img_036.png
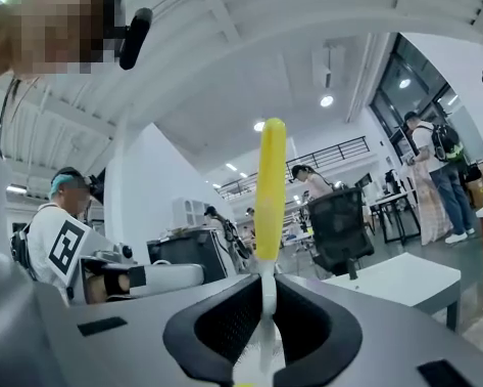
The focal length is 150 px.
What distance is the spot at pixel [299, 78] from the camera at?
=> approximately 4.54m
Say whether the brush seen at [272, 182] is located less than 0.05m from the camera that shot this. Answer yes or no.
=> no
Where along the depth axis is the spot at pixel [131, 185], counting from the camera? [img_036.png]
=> approximately 1.47m
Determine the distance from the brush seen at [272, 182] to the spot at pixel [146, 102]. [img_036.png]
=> approximately 2.02m
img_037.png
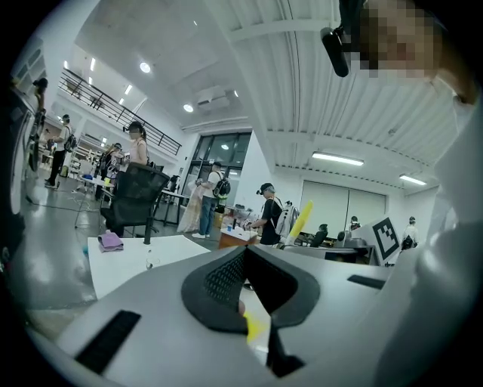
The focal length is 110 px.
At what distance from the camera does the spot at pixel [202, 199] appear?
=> approximately 2.41m
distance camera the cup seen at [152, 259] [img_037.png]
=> approximately 0.48m
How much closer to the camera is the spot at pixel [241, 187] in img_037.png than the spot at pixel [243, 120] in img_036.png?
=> 1.67m
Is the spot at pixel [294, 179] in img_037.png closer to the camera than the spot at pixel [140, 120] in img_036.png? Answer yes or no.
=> no
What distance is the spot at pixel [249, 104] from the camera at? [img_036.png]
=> approximately 5.59m
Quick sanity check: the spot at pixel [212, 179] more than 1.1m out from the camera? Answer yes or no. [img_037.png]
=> yes
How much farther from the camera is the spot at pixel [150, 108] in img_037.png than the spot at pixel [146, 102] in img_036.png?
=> 2.63m
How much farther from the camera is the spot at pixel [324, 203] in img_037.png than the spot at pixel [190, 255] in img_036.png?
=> 2.20m
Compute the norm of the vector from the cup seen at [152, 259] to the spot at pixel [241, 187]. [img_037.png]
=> approximately 4.14m
